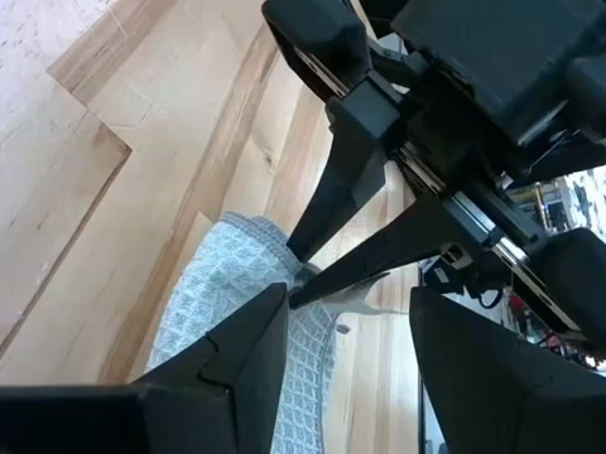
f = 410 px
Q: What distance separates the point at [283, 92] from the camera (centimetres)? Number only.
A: 31.7
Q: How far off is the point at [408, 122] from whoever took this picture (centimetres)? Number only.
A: 15.6
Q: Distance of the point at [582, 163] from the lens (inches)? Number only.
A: 18.9
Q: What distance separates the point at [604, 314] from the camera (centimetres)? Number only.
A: 12.5
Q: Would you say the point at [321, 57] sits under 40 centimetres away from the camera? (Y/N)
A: Y.
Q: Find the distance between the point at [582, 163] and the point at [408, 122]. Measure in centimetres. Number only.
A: 44.1
